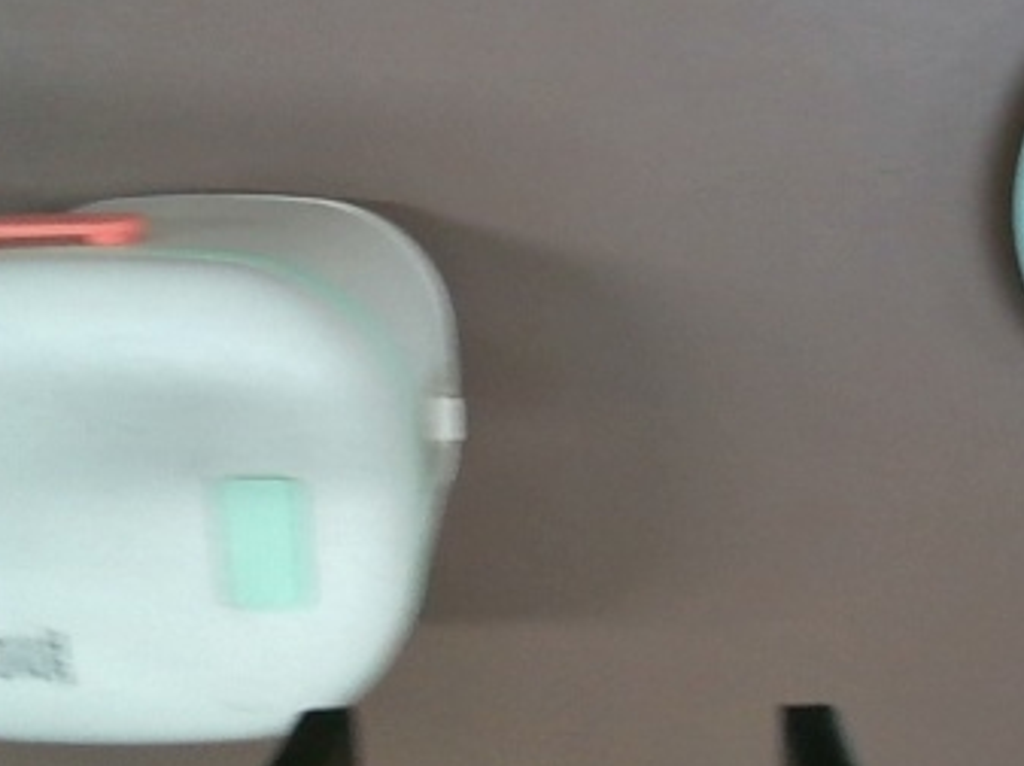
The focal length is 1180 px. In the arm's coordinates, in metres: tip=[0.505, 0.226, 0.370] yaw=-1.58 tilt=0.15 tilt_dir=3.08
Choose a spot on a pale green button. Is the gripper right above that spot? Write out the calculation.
Pale green button: at (262, 512)
Going straight down, the gripper lands at: (637, 210)
Error right in the picture ≈ -0.110 m
Error up in the picture ≈ -0.054 m
Picture right, in the arm's axes = (cos(yaw), sin(yaw)) = (cos(-1.58), sin(-1.58)) = (-0.009, -1.000)
Picture up, in the arm's axes = (-sin(yaw), cos(yaw)) = (1.000, -0.009)
Move = error right · picture right + error up · picture up = -0.110 · (-0.009, -1.000) + (-0.054) · (1.000, -0.009) = (-0.053, 0.110) m
New position = tip + move = (0.505, 0.226) + (-0.053, 0.110) = (0.452, 0.336) m
Distance to move = √((-0.053)² + 0.110²) = 0.122 m
Lined up (within 0.02 m)? 0.122 ≥ 0.02, so no
